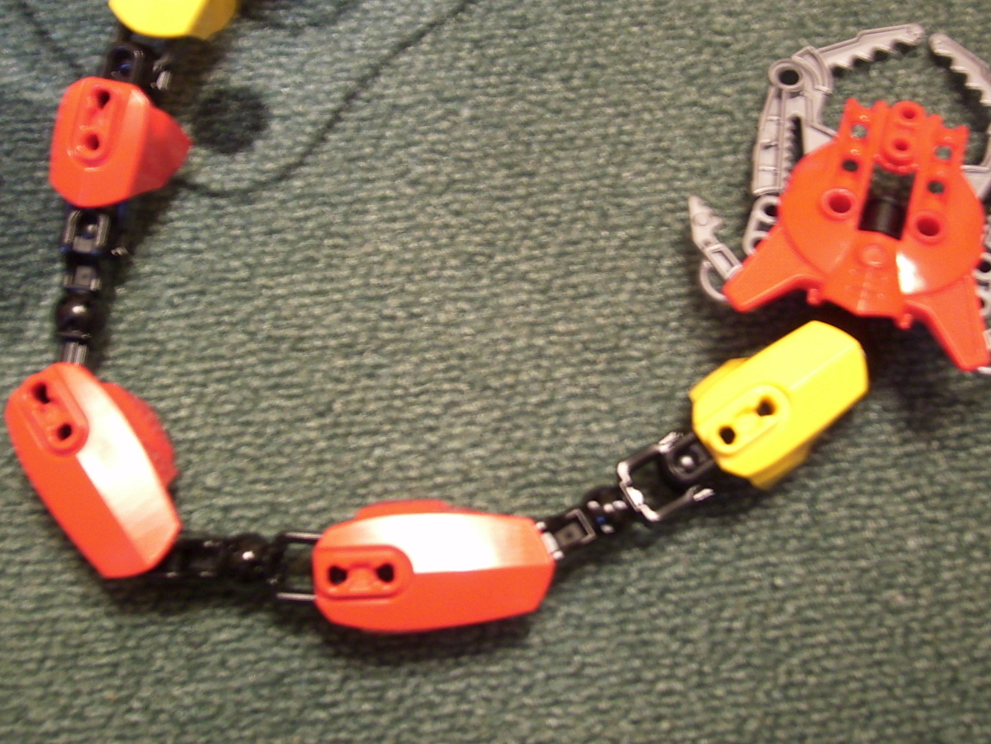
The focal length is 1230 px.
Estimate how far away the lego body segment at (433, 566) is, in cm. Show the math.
Edge pixels: (312, 566), (554, 566)
Actual size ≈ 4.8 cm
Size in pixels = 554 - 312 = 242 px
Depth = focal length · actual size / size in pixels = 1230 · 4.8 / 242 = 24.4 cm
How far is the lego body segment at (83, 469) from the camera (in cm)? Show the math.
Edge pixels: (40, 371), (156, 565)
Actual size ≈ 4.5 cm
Size in pixels = √((156 - 40)² + (565 - 371)²) = 226 px
Depth = focal length · actual size / size in pixels = 1230 · 4.5 / 226 = 24.5 cm
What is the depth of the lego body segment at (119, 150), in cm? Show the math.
Edge pixels: (51, 142), (190, 141)
Actual size ≈ 2.9 cm
Size in pixels = √((190 - 51)² + (142 - 141)²) = 139 px
Depth = focal length · actual size / size in pixels = 1230 · 2.9 / 139 = 25.7 cm
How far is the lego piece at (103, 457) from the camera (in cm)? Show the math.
Edge pixels: (38, 372), (162, 559)
Actual size ≈ 4.5 cm
Size in pixels = √((162 - 38)² + (559 - 372)²) = 224 px
Depth = focal length · actual size / size in pixels = 1230 · 4.5 / 224 = 24.7 cm
